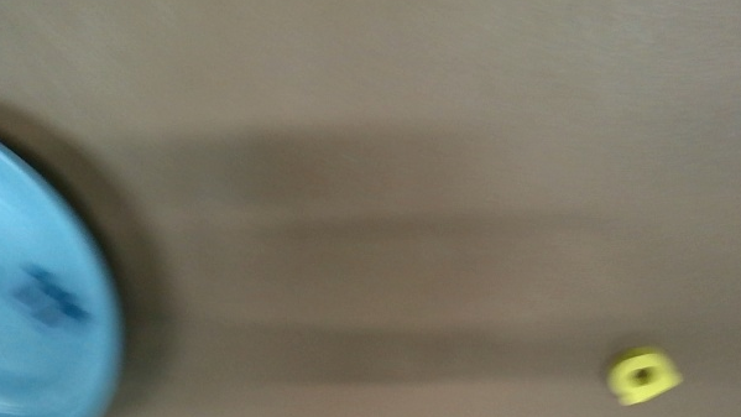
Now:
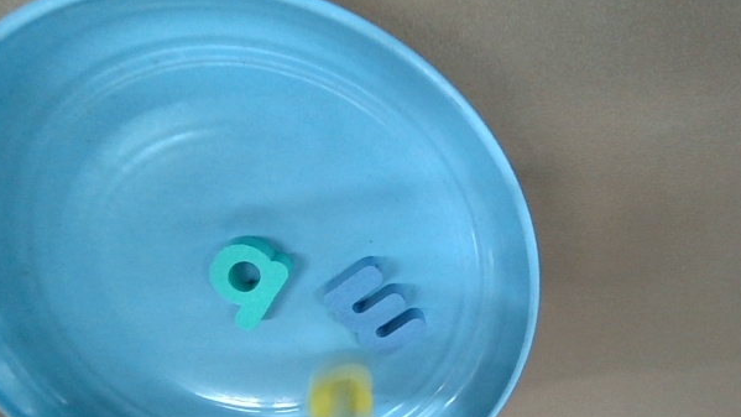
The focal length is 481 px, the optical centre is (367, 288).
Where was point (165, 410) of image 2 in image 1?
out of view
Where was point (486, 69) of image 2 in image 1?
[79, 150]
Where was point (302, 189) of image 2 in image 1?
out of view
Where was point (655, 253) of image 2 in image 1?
[217, 283]
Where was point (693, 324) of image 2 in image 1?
[262, 342]
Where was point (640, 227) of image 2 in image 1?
[201, 263]
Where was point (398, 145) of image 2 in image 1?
[26, 189]
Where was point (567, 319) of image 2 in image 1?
[173, 325]
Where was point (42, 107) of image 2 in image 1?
out of view
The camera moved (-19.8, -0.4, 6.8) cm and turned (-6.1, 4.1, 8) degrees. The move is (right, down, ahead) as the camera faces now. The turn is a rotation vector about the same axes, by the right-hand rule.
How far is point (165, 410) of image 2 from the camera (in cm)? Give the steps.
Match in image 1: out of view, so can't triangulate
Estimated depth ≈ 19.8 cm
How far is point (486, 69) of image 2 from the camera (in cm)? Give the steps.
Match in image 1: (79, 150)
Lens distortion: small
Without the rotation = (79, 150) rotated by (6.1, -4.1, -8) degrees = (-3, 133)
Disparity in x = -3 − 486 = -489 px
Pixels from centre = -3 − 367 = -370 px
Depth = (focal length × move right − pixels from centre × move ahead) ÷ disparity = (481 × (-19.8) − (-370) × 6.8) ÷ (-489) = (-9523.8 − (-2516)) ÷ (-489) = -7007.8 ÷ (-489) = 14.3 cm
